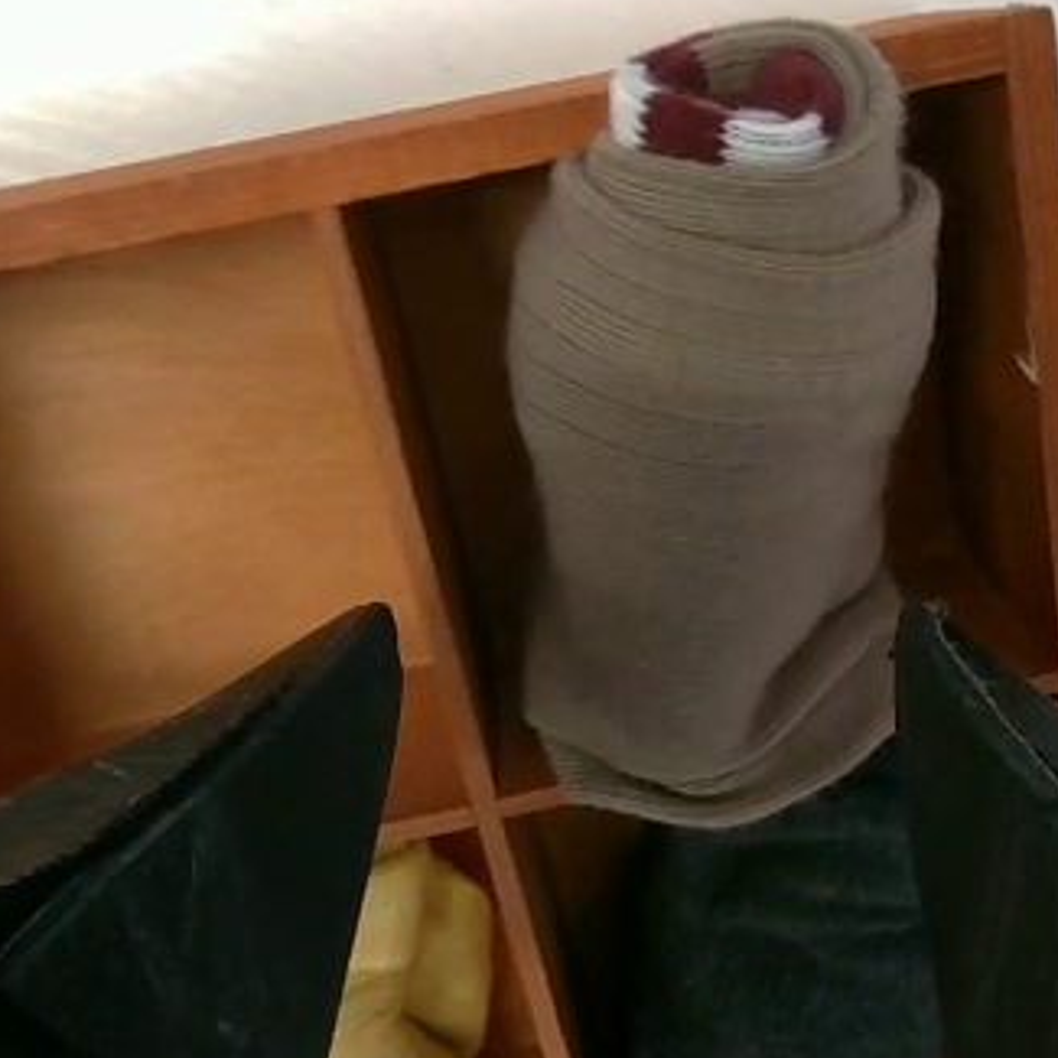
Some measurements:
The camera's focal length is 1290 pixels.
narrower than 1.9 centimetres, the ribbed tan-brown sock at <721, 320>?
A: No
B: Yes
A
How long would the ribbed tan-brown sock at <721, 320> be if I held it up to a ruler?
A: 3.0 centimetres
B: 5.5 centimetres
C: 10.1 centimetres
C
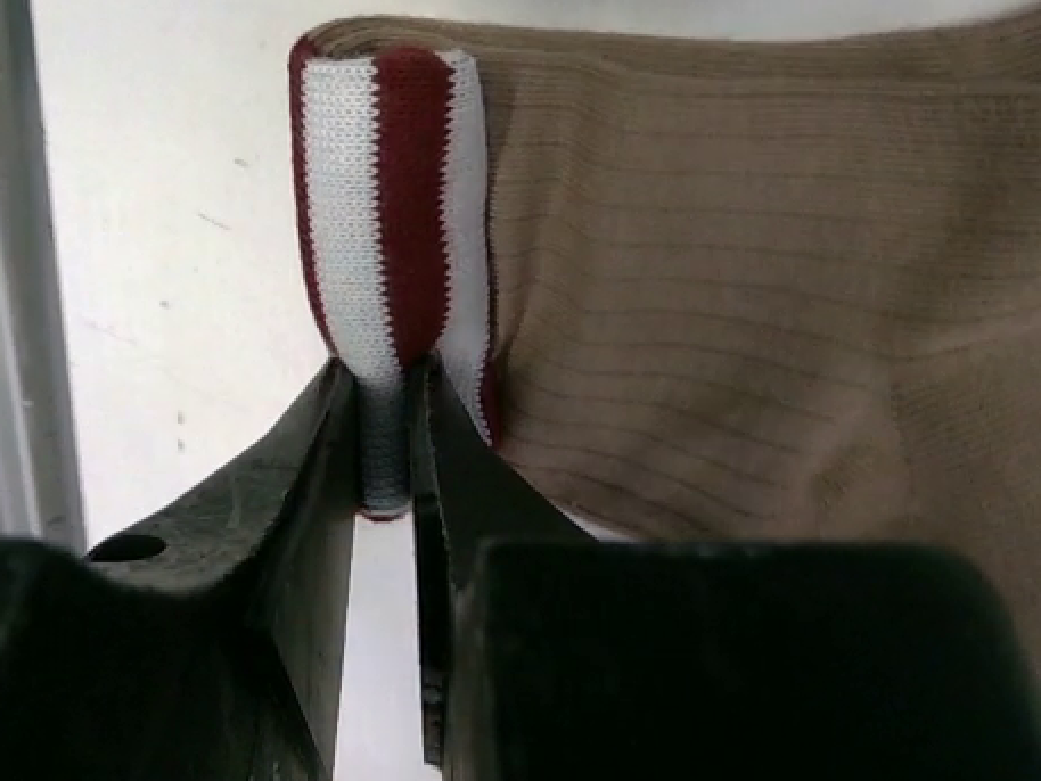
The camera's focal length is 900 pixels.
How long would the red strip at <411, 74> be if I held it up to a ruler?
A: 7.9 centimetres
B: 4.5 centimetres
B
